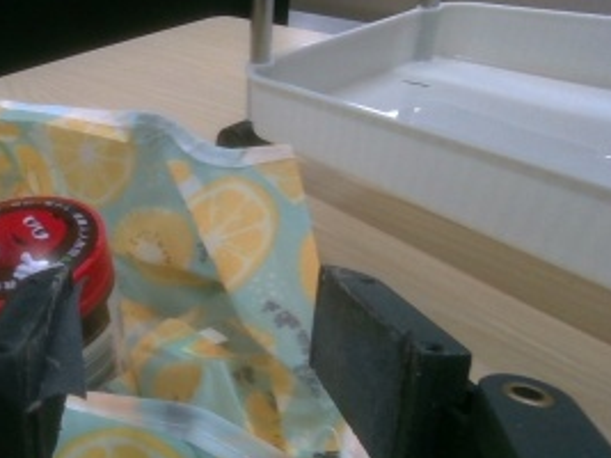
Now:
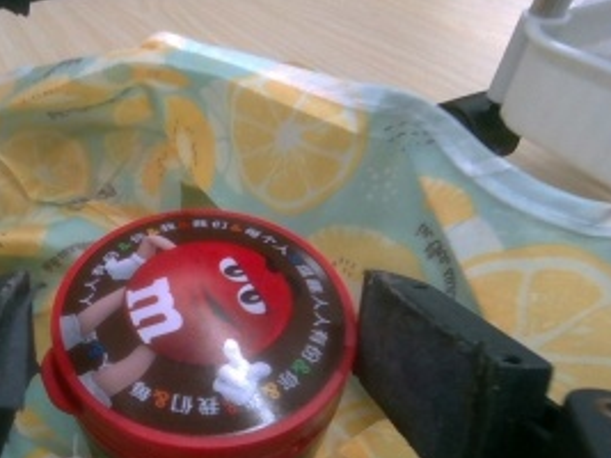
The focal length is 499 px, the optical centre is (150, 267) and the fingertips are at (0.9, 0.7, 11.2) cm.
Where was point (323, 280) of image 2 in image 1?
[88, 218]
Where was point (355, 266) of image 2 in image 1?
[152, 233]
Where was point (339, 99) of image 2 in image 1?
[112, 123]
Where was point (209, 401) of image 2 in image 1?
[10, 282]
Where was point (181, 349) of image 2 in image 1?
out of view
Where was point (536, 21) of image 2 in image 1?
[252, 66]
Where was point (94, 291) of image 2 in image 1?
out of view
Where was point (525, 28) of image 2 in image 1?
[246, 71]
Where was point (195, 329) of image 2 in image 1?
[5, 251]
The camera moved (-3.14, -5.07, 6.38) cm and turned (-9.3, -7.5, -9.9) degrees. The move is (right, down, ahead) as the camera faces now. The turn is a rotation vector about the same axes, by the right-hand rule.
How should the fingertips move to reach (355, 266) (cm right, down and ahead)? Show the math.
In image 1: (152, 233)
Lens distortion: small
Corrected for the turn = (152, 233) rotated by (9.3, 7.5, 9.9) degrees = (232, 156)
Disparity in x = 232 - 355 = -123 px
Pixels from centre = 232 - 150 = 82 px
Depth = (focal length × move right - pixels from centre × move ahead) / disparity = (499 × (-3.14) - 82 × 6.38) / (-123) = (-1566.86 - 523.16) / (-123) = -2090.02 / (-123) = 17.0 cm
Right of the camera = (x - centre x) × depth / focal length = (355 - 150) × 17.0 / 499 = 7.0 cm
Down from the camera = (y - centre y) × depth / focal length = (266 - 267) × 17.0 / 499 = 0.0 cm
From the fingertips = (right, down, depth) - fingertips = (7.0, 0.0, 17.0) - (0.9, 0.7, 11.2) = (6.1, -0.7, 5.8) cm
Is that point where the fingertips would close? no
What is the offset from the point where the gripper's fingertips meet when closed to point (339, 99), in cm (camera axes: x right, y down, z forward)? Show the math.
In image 1: (112, 123)
Lens distortion: small
Corrected for the turn = (112, 123) rotated by (9.3, 7.5, 9.9) degrees = (211, 31)
Disparity in x = 211 - 339 = -128 px
Pixels from centre = 211 - 150 = 61 px
Depth = (focal length × move right - pixels from centre × move ahead) / disparity = (499 × (-3.14) - 61 × 6.38) / (-128) = (-1566.86 - 389.18) / (-128) = -1956.04 / (-128) = 15.3 cm
Right of the camera = (x - centre x) × depth / focal length = (339 - 150) × 15.3 / 499 = 5.8 cm
Down from the camera = (y - centre y) × depth / focal length = (99 - 267) × 15.3 / 499 = -5.2 cm
From the fingertips = (right, down, depth) - fingertips = (5.8, -5.2, 15.3) - (0.9, 0.7, 11.2) = (4.9, -5.9, 4.1) cm
Is that point where the fingertips would close? no
